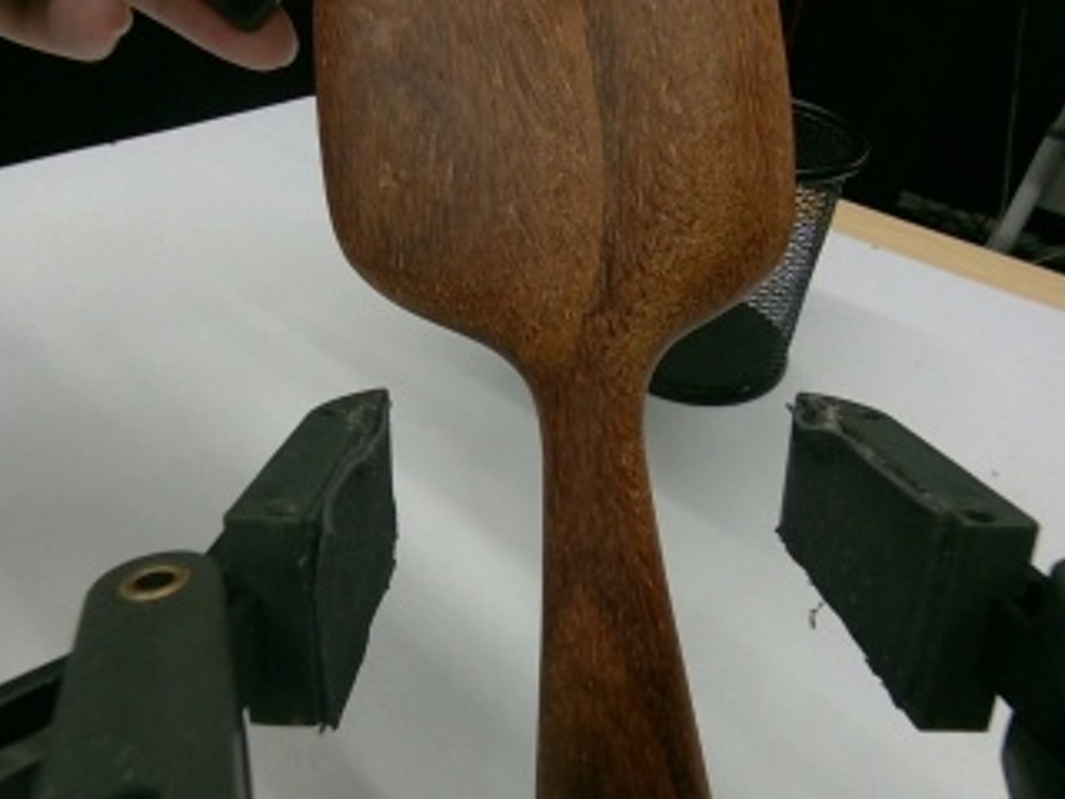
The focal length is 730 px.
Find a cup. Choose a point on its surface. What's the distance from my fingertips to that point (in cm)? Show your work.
Where the fingertips would meet: at (585, 441), depth ≈ 11.2 cm
Cup: at (723, 367), depth ≈ 27.9 cm
Forward = object depth − fingertip depth = 27.9 − 11.2 = 16.7 cm
Right of the fingertips ≈ 6.7 cm
Down from the fingertips ≈ -1.8 cm
Total distance = √(forward² + right² + down²) = √(16.7² + 6.7² + (-1.8)²) = 18.1 cm
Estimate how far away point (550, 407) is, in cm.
11.9
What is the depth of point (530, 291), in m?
0.119
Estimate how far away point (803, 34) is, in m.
1.605
